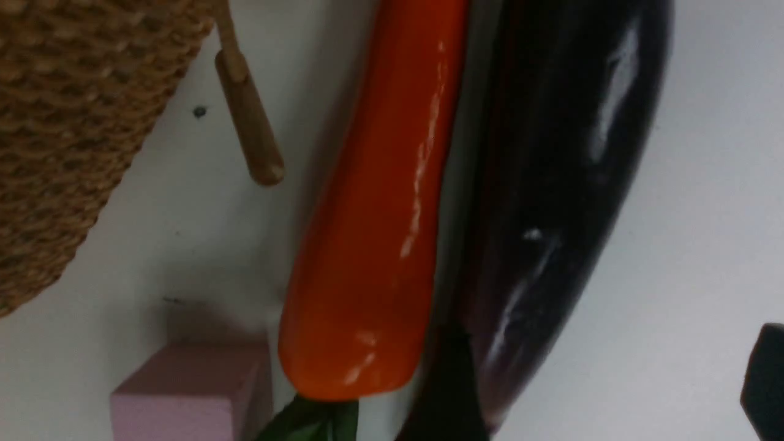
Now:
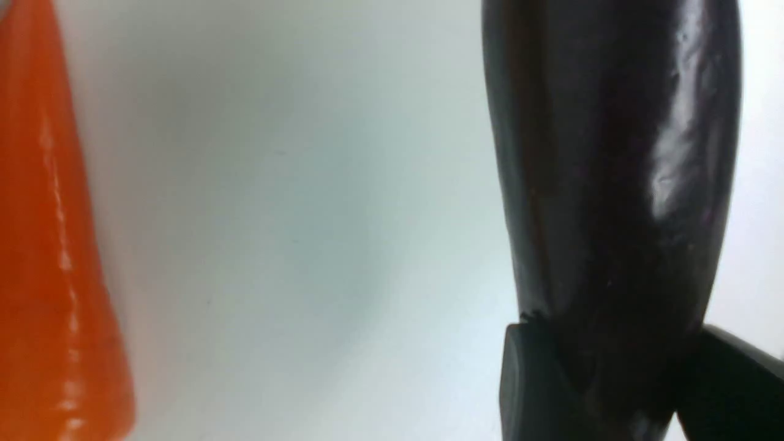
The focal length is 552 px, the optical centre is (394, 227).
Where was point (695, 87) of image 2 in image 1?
moved
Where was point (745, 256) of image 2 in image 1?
out of view
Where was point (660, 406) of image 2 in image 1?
on the gripper
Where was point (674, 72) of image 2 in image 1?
moved
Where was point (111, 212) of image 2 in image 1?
hidden
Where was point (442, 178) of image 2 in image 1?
out of view
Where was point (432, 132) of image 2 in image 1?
out of view
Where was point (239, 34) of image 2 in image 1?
out of view
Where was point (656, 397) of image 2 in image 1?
on the gripper
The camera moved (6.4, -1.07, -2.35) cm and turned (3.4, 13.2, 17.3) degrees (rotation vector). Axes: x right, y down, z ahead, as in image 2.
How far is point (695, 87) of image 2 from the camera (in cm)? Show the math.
Same point in image 1: it moved, so can't triangulate
Depth by eye ≈ 8.1 cm
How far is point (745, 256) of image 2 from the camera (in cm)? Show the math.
Same point in image 1: out of view, so can't triangulate
Depth by eye ≈ 23.5 cm
